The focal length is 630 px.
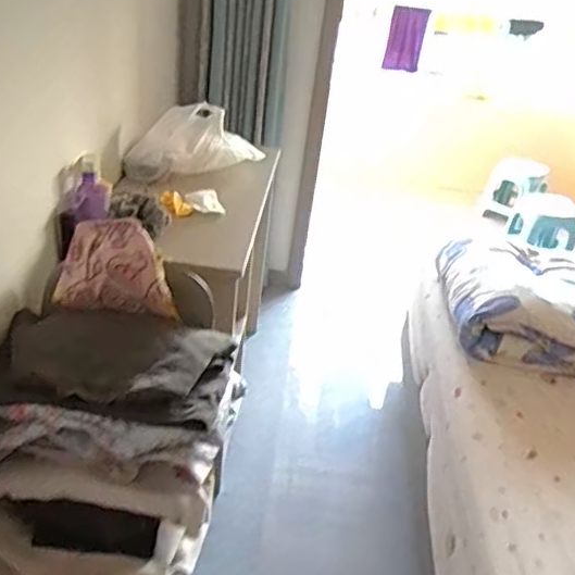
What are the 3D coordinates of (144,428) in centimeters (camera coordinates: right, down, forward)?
(-24.9, 24.5, 107.7)

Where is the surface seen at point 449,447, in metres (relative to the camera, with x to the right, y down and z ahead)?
(0.373, 0.372, 1.473)

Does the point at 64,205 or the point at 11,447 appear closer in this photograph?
the point at 11,447

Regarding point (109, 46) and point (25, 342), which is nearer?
point (25, 342)

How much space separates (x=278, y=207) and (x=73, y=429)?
62.43 inches

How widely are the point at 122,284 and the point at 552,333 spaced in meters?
1.105

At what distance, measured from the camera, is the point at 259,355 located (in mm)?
2329

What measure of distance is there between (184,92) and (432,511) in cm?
157.8

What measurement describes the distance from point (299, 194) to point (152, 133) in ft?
2.782

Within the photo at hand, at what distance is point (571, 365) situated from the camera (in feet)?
5.559

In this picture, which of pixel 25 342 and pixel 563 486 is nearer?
pixel 25 342

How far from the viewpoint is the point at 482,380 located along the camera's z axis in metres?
1.648

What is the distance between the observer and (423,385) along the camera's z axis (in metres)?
1.843

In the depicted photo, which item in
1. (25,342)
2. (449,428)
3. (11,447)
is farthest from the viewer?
(449,428)

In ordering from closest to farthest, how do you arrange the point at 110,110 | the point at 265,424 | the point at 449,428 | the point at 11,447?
the point at 11,447 < the point at 449,428 < the point at 110,110 < the point at 265,424

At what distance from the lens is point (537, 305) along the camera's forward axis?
64.72 inches

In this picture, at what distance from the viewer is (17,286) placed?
123.4 centimetres

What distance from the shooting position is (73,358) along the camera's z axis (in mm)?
1177

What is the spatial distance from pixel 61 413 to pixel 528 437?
3.444 feet

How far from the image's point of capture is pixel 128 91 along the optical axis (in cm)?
167.4

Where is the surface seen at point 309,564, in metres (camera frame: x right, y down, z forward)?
(0.057, 0.747, 1.679)

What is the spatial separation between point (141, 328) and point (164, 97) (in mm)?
1211

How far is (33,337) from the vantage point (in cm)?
118.9
